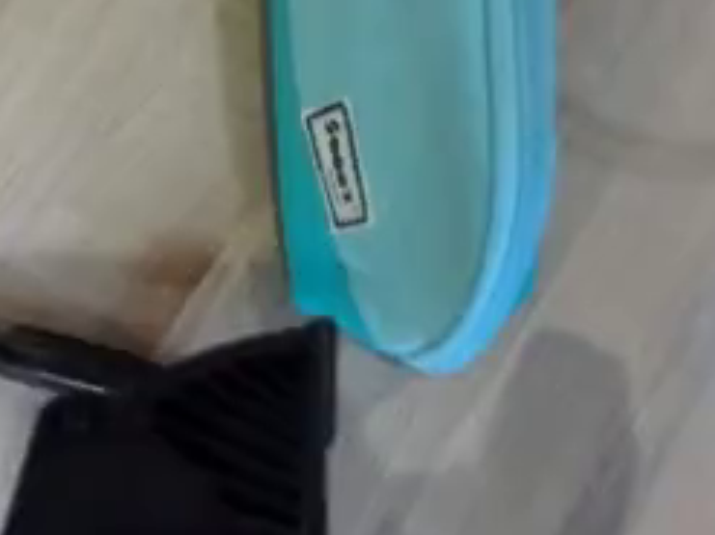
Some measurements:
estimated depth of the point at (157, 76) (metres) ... 0.319
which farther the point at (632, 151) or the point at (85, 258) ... point at (632, 151)
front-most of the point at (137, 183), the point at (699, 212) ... point at (137, 183)
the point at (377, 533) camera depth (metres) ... 0.317
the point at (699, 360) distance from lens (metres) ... 0.354
